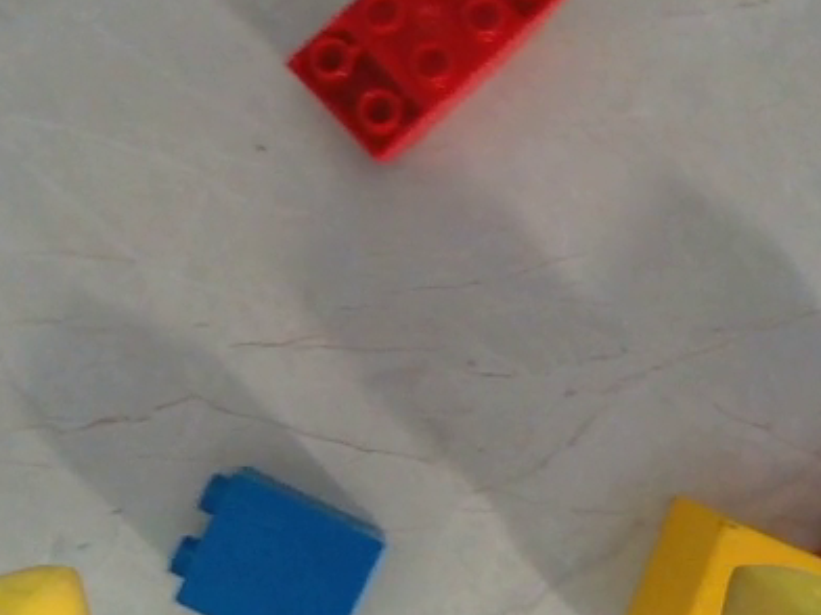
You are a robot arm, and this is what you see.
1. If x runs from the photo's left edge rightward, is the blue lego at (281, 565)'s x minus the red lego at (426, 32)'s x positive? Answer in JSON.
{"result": "no"}
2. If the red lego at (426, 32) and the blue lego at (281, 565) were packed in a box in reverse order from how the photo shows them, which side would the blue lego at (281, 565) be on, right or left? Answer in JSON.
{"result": "right"}
